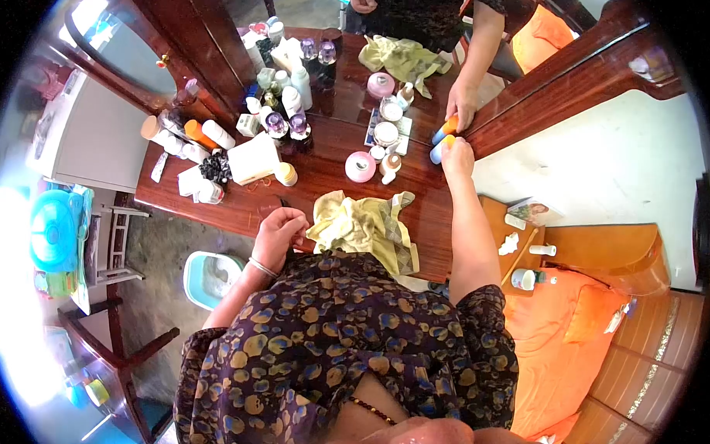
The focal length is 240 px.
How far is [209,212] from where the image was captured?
59.4 centimetres

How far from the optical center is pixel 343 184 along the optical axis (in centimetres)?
65.9

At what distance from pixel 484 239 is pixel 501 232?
2.377ft

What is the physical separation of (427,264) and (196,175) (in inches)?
27.50

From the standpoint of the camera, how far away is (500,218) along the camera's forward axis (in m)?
0.94

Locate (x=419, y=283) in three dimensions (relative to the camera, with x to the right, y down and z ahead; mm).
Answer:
(398, 377, 1397)

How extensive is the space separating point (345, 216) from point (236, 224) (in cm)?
31.9

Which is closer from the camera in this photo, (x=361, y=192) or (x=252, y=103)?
(x=252, y=103)

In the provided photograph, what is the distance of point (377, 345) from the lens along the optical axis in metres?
0.21

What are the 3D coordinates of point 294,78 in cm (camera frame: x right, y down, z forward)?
(-14.1, -34.2, 47.8)

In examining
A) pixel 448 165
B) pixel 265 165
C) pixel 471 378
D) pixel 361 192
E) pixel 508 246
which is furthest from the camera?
pixel 508 246

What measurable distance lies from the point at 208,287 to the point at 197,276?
98 millimetres

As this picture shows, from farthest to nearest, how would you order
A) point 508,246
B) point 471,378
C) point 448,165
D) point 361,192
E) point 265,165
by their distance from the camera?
point 508,246, point 361,192, point 265,165, point 448,165, point 471,378

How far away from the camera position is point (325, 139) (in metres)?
0.65

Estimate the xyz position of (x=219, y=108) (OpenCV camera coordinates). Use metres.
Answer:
(-0.345, -0.297, 0.491)

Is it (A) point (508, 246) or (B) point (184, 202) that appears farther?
(A) point (508, 246)

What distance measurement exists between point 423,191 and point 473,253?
333mm

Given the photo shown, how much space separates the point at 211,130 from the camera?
1.547 ft

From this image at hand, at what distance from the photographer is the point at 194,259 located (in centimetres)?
111.1

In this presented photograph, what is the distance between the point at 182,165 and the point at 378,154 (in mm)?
599

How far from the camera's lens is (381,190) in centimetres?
67.6

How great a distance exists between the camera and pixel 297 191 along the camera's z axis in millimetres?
628
